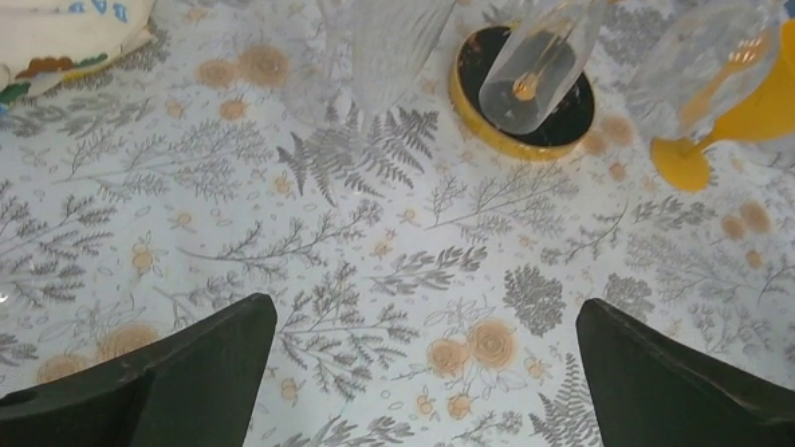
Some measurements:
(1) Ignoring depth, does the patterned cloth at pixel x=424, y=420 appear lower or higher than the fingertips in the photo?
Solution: lower
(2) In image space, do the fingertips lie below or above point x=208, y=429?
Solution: above
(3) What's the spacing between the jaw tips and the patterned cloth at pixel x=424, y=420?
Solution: 262 mm
